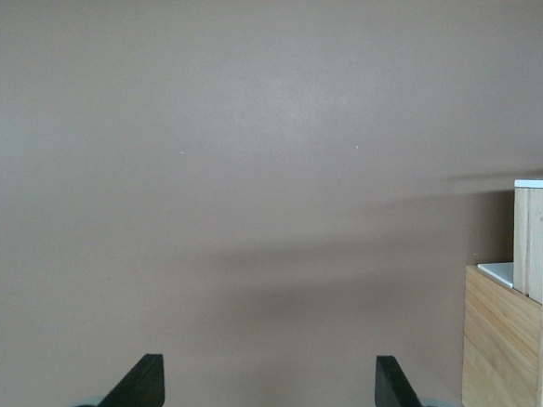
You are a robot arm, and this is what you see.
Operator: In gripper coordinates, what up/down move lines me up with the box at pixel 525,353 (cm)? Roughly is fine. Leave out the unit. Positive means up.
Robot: -11
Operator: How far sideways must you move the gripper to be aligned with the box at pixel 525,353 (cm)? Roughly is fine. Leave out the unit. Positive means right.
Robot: 29
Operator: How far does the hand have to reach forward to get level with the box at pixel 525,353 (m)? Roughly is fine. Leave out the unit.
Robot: 0.26
